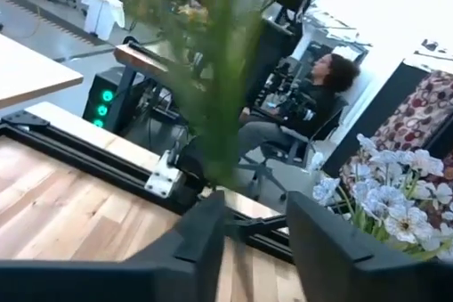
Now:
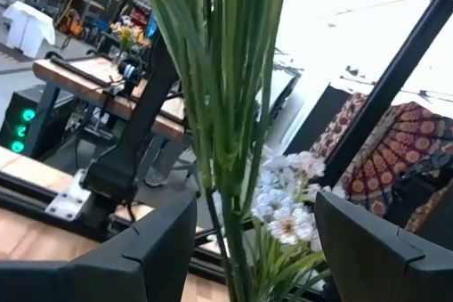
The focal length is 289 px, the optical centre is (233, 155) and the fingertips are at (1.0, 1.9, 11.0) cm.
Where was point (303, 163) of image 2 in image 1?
[420, 161]
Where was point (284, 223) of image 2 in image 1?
[400, 221]
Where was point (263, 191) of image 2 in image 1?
[369, 185]
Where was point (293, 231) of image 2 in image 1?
[410, 229]
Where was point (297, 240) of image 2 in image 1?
[416, 239]
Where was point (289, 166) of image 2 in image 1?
[399, 162]
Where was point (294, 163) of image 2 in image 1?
[408, 160]
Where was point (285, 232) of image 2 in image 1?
[401, 230]
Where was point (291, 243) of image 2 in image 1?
[410, 242]
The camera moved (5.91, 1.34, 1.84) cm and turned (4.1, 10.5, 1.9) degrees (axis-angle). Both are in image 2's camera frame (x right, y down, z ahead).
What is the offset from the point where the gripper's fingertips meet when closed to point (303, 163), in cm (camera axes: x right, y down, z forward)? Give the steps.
In image 1: (420, 161)
Lens distortion: small
Corrected for the turn = (420, 161) rotated by (-4.1, -10.5, -1.9) degrees = (353, 175)
Shift in x = 353 - 303 = 50 px
Pixels from centre = 353 - 233 = 120 px
Depth = (focal length × move right - pixels from centre × move ahead) / shift = (289 × 5.91 - 120 × 1.84) / 50 = (1707.99 - 220.8) / 50 = 1487.19 / 50 = 29.7 cm
Right of the camera = (x - centre x) × depth / focal length = (303 - 233) × 29.7 / 289 = 7.2 cm
Down from the camera = (y - centre y) × depth / focal length = (163 - 155) × 29.7 / 289 = 0.8 cm
From the fingertips = (right, down, depth) - fingertips = (7.2, 0.8, 29.7) - (1.0, 1.9, 11.0) = (6.2, -1.1, 18.7) cm
Between the fingers? no
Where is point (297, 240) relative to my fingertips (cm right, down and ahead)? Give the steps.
In image 1: (416, 239)
Lens distortion: small
Corrected for the turn = (416, 239) rotated by (-4.1, -10.5, -1.9) degrees = (355, 248)
Shift in x = 355 - 297 = 58 px
Pixels from centre = 355 - 233 = 122 px
Depth = (focal length × move right - pixels from centre × move ahead) / shift = (289 × 5.91 - 122 × 1.84) / 58 = (1707.99 - 224.48) / 58 = 1483.51 / 58 = 25.6 cm
Right of the camera = (x - centre x) × depth / focal length = (297 - 233) × 25.6 / 289 = 5.7 cm
Down from the camera = (y - centre y) × depth / focal length = (240 - 155) × 25.6 / 289 = 7.5 cm
From the fingertips = (right, down, depth) - fingertips = (5.7, 7.5, 25.6) - (1.0, 1.9, 11.0) = (4.7, 5.6, 14.6) cm
Between the fingers? no
